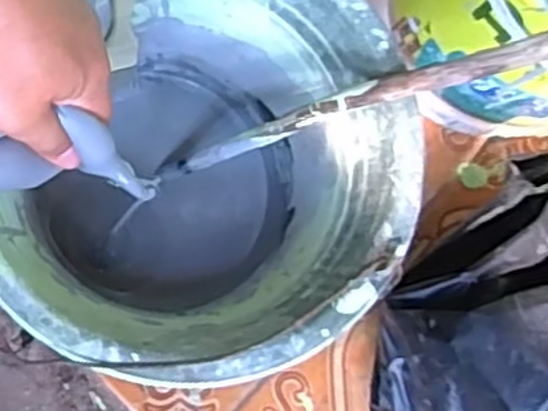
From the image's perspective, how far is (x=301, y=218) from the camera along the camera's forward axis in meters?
0.53

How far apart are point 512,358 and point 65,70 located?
29.5 cm

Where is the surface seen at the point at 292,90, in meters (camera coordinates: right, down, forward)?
(0.010, -0.074, 0.540)

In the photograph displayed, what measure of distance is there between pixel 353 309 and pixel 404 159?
0.272 ft

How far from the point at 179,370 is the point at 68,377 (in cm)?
19.1

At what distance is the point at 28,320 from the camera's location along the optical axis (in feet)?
1.28

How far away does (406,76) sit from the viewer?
438 mm

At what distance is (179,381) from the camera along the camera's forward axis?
405 mm

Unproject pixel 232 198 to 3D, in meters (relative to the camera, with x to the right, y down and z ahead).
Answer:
(-0.030, -0.005, 0.569)

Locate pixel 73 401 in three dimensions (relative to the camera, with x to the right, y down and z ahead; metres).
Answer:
(-0.140, 0.137, 0.563)

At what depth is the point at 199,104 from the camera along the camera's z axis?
1.943 feet

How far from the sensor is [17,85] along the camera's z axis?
0.29 metres

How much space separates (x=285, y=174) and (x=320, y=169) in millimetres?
51

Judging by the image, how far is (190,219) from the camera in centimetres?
56.4

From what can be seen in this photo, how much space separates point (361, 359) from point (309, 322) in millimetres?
183

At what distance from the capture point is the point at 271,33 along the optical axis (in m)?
0.50

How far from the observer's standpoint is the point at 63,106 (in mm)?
337
